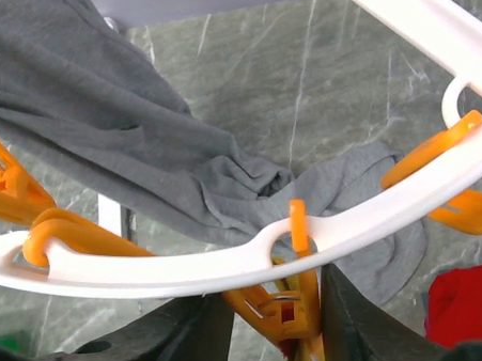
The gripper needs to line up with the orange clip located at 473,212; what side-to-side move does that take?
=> Right by 5.8cm.
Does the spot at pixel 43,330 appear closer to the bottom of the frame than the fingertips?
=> Yes.
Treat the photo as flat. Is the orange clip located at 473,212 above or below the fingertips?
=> Above.
